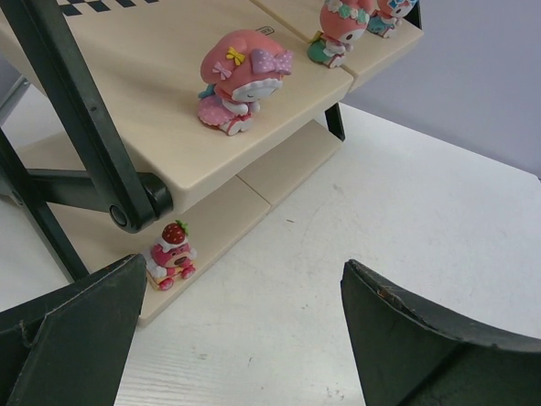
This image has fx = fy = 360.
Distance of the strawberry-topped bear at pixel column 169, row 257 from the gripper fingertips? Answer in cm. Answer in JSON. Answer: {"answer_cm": 20.7}
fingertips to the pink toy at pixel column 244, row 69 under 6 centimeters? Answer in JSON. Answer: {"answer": false}
